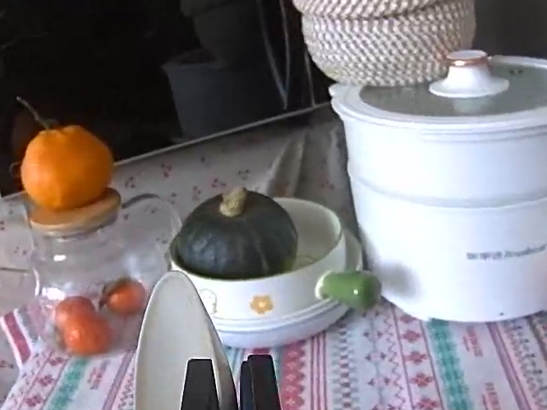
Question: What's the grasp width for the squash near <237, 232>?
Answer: ~10.2 centimeters

